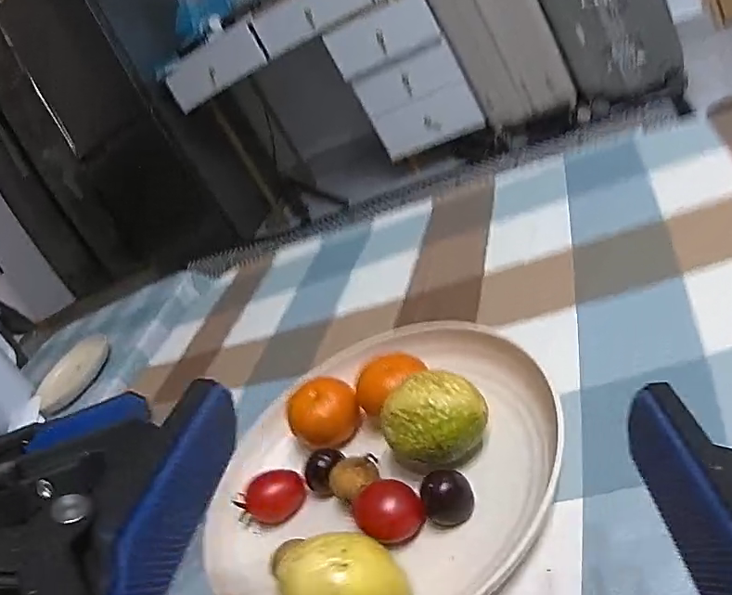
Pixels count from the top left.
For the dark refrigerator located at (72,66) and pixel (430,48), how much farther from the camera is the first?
13.3 inches behind.
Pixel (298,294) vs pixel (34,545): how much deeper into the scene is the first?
Just about 18.8 inches.
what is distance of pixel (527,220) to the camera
About 17.3 inches from the camera.
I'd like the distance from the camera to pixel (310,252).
It's 24.4 inches away.
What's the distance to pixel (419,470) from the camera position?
Estimated at 11.4 inches.
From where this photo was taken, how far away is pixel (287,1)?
Estimated at 70.8 inches.
